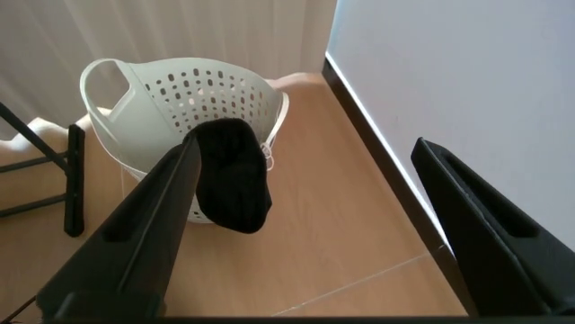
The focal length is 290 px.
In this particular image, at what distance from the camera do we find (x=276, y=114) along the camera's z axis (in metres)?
0.734

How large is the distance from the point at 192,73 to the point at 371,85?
1.836 feet

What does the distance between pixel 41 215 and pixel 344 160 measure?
0.958 metres

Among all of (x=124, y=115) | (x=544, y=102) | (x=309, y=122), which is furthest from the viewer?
(x=309, y=122)

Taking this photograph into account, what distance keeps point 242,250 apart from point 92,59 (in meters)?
0.709

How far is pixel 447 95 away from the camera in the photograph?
679mm

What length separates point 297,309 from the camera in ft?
2.498

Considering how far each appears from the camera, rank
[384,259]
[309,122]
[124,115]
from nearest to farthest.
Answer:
[124,115] → [384,259] → [309,122]

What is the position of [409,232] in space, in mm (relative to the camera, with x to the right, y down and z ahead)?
(376, 216, 890)

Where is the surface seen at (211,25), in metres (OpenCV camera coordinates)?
(-0.236, -0.434, 0.934)

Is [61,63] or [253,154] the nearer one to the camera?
[253,154]

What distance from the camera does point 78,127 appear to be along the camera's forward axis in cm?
102.3

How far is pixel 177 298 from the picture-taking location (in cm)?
75.6

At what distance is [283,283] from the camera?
0.794m

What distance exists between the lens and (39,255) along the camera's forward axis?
80.0 centimetres

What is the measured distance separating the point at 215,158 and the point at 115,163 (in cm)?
58.6

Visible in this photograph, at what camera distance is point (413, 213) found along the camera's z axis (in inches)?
35.56

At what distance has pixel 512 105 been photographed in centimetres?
54.2

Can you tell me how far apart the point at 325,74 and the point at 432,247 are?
774 mm

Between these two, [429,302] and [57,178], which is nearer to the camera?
[429,302]

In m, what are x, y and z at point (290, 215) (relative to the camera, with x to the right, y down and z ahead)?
(0.016, 0.165, 0.903)

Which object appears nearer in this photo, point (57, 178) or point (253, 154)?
point (253, 154)

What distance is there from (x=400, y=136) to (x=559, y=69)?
0.447 metres
